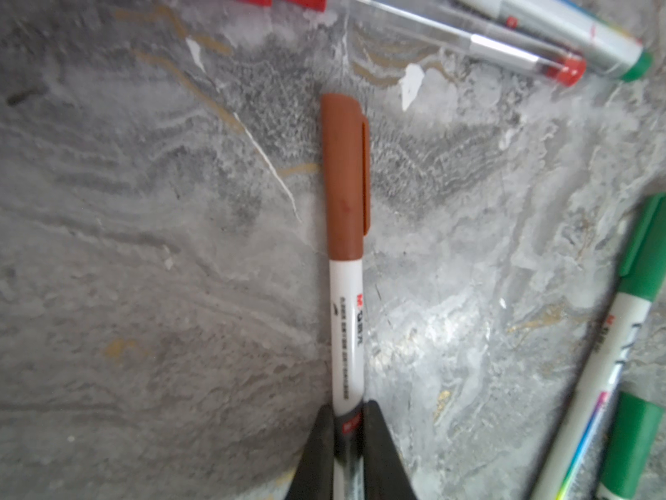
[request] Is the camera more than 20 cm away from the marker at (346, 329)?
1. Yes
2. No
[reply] 2
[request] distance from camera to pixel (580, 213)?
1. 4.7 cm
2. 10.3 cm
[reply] 2
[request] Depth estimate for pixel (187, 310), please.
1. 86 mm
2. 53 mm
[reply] 1
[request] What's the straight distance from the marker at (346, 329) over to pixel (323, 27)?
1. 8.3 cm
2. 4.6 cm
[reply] 1
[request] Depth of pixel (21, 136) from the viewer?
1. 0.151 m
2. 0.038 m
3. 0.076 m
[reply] 3
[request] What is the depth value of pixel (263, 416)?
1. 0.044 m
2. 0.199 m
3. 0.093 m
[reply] 3
